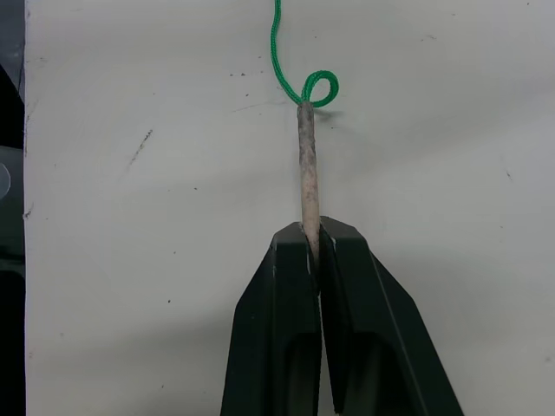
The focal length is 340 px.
Input: What's the depth of the spot at (223, 61) in this frame? Give it in centimetres. No need to be exact.
Output: 14 cm
Input: Find the difference in distance from the camera, the spot at (342, 171) versus the spot at (242, 343). Give it in centimetres. No need to be exact.
Output: 6 cm
Input: What's the camera's distance to the spot at (352, 22)? Give it in centimetres. No need to be exact.
Output: 14 cm
Input: The spot at (279, 252): less than 10 cm from camera?
Output: yes
Input: How far from the camera would you say the spot at (37, 229) is? Give it in centimetres. No need to be exact.
Output: 11 cm
Input: Work out how far the spot at (164, 319) is from the camera's viewpoint. Give it in centimetres. No need to be exact.
Output: 10 cm
